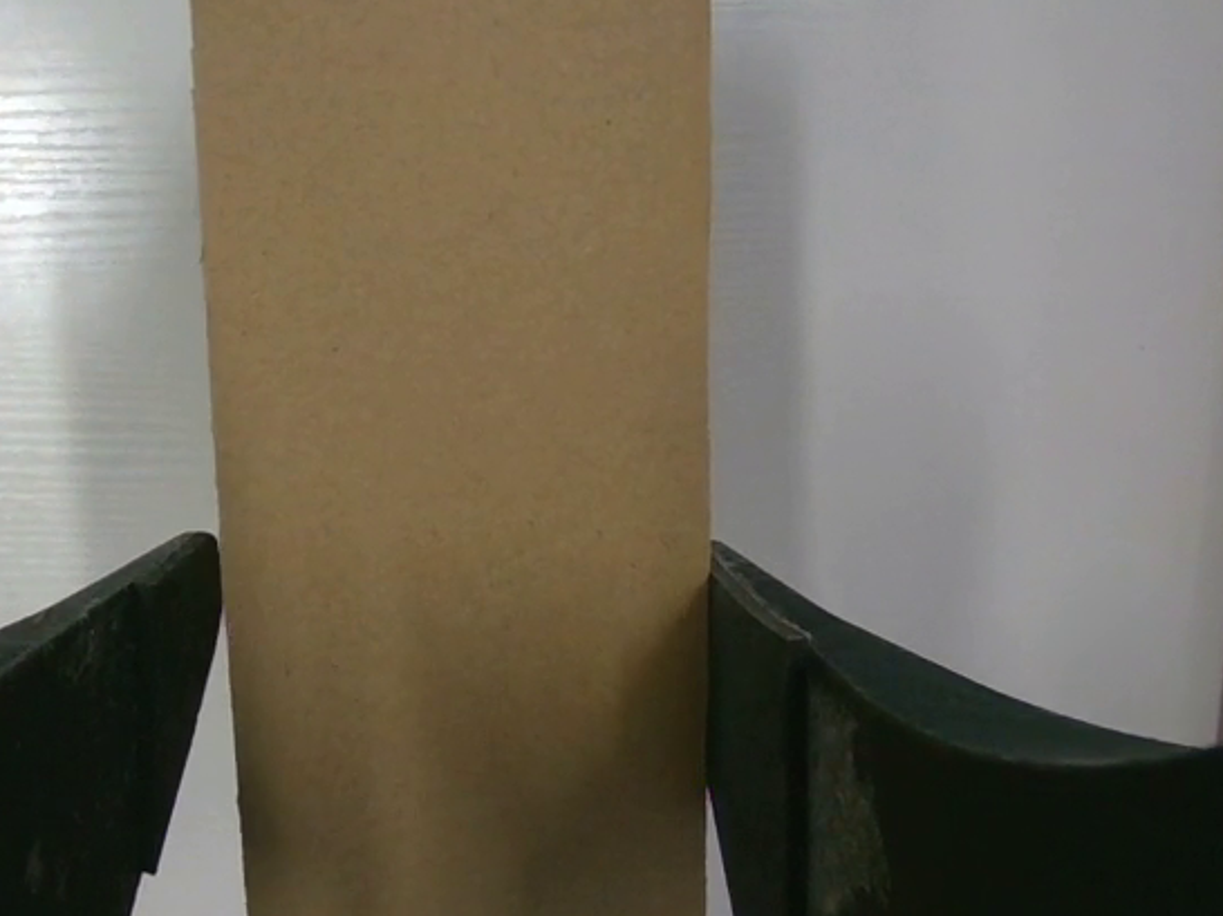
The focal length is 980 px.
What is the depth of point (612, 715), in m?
0.123
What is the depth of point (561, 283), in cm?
11.8
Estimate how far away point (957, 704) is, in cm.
7.9
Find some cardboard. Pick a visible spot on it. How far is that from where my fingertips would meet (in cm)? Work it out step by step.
Where the fingertips would meet: pixel (448, 556), depth ≈ 14.9 cm
Cardboard: pixel (451, 59), depth ≈ 11.4 cm
Ahead = object depth - fingertip depth = 11.4 - 14.9 = -3.5 cm
Right of the fingertips ≈ 0.2 cm
Down from the fingertips ≈ -6.3 cm
Distance = sqrt(ahead^2 + right^2 + down^2) = sqrt((-3.5)^2 + 0.2^2 + (-6.3)^2) = 7.2 cm
